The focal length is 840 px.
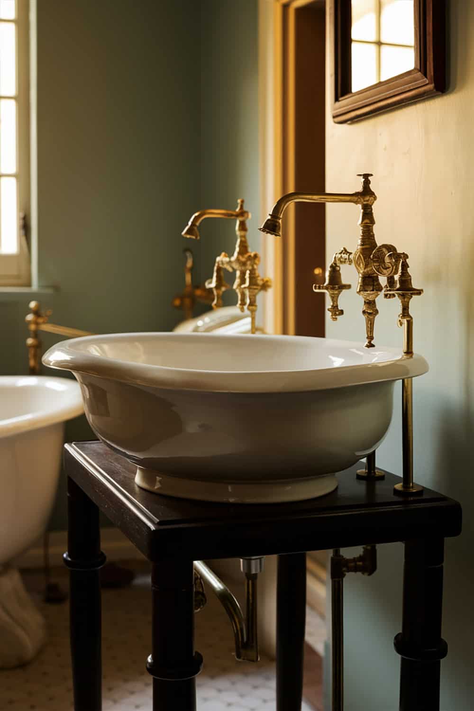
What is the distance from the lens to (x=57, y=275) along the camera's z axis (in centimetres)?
284

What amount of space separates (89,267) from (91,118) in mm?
502

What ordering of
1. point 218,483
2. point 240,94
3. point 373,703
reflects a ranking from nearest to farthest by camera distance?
point 218,483 → point 373,703 → point 240,94

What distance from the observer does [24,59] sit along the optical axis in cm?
290

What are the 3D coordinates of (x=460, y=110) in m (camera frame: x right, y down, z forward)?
(0.32, -0.36, 1.22)

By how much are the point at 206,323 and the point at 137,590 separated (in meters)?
0.87

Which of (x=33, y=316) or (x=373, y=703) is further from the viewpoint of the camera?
(x=33, y=316)

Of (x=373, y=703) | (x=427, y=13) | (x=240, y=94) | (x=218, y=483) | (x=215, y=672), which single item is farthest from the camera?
(x=240, y=94)

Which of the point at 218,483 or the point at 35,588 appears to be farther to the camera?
the point at 35,588

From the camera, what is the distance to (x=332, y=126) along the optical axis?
1601mm

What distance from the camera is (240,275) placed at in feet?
5.42

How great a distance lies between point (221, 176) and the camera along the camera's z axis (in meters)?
2.75

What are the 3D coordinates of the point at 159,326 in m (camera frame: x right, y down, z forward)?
(-0.28, -0.10, 2.98)

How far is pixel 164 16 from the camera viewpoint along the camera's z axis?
289 centimetres

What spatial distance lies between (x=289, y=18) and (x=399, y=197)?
3.42ft

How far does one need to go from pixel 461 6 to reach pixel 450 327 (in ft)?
1.52

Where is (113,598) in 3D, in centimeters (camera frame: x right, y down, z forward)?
(-37, 74, 256)

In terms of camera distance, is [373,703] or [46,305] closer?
[373,703]

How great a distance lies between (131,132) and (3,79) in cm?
48

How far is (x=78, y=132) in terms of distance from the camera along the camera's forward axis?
283 centimetres

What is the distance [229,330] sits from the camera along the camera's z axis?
2.38 meters

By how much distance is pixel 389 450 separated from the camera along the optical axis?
1.46m

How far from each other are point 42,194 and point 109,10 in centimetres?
66
